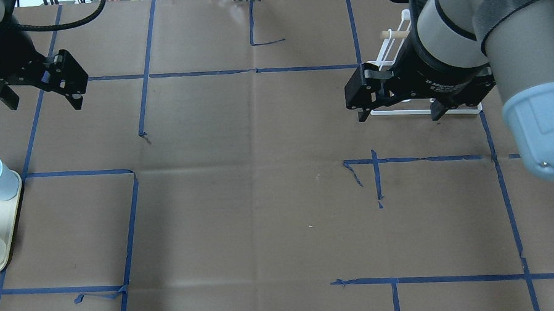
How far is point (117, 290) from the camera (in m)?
0.797
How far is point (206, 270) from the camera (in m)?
0.799
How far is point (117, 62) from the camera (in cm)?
101.5
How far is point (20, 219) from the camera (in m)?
0.865
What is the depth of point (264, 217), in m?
0.838
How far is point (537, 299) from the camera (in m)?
0.749
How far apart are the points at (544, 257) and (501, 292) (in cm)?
10.6
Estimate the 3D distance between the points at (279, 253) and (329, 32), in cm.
54.6
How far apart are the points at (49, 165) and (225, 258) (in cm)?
42.7
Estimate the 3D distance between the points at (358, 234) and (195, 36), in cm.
59.9
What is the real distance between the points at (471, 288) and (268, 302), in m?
0.361
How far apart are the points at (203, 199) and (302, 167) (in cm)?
20.9
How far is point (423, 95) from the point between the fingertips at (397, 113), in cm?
12.3
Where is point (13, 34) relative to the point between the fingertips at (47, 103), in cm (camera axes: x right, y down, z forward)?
2.8, -5.1, -14.1
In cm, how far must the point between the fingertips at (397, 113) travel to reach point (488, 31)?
27.2
